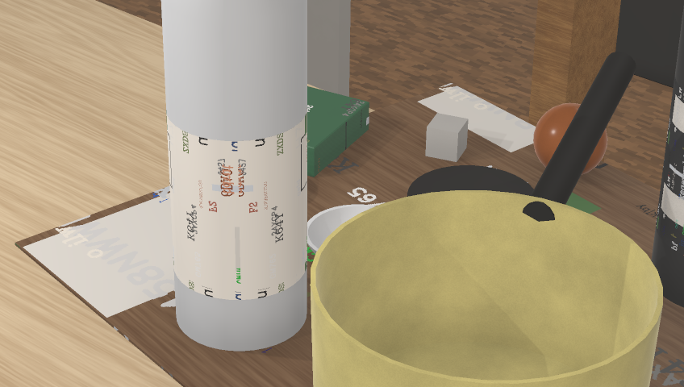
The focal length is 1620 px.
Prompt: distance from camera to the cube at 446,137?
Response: 127.2 cm.

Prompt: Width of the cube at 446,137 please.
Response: 3.2 cm.

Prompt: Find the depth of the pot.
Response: 103.8 cm.

